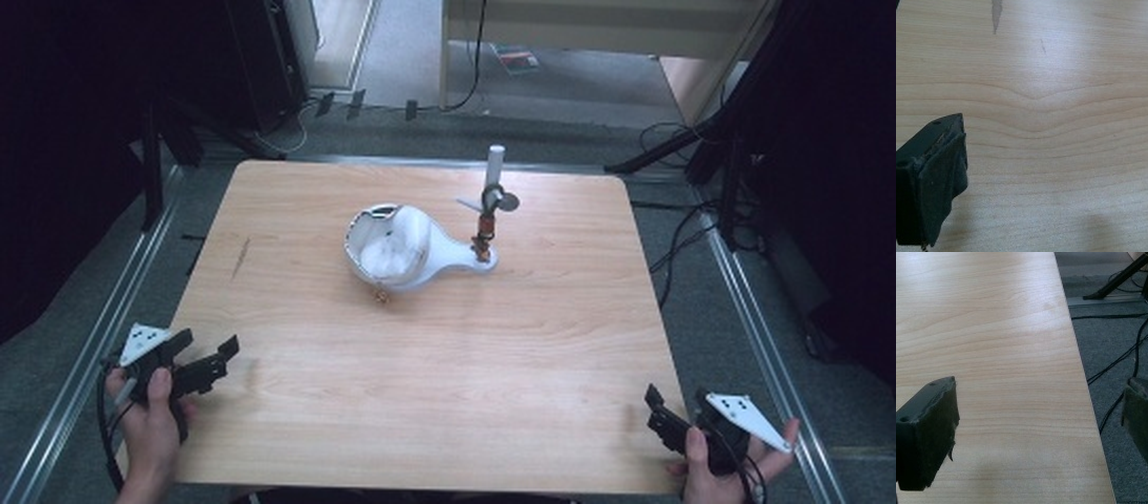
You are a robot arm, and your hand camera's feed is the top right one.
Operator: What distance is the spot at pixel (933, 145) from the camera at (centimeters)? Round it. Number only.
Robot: 7
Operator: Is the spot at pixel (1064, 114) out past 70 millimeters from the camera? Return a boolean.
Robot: True
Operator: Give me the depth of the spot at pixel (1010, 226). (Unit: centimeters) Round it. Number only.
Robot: 11
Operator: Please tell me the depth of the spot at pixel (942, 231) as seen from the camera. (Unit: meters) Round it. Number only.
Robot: 0.10
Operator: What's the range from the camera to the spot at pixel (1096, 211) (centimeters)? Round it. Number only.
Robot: 11
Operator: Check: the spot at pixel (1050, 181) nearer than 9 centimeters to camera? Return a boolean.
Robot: False
